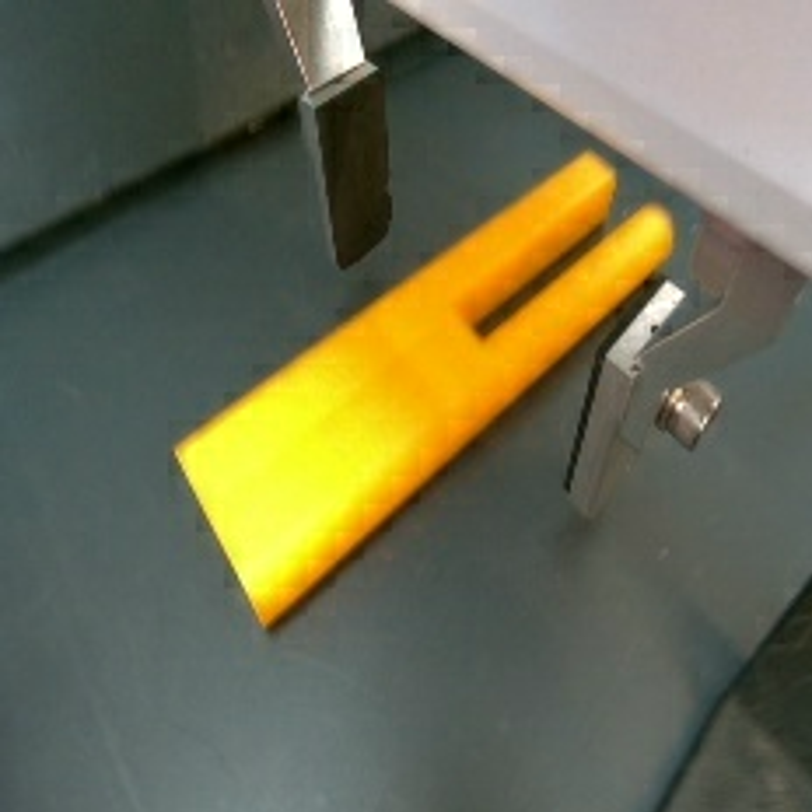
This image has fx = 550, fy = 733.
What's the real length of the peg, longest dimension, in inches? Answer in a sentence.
It measures roughly 6 inches.

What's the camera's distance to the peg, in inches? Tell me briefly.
About 6 inches.

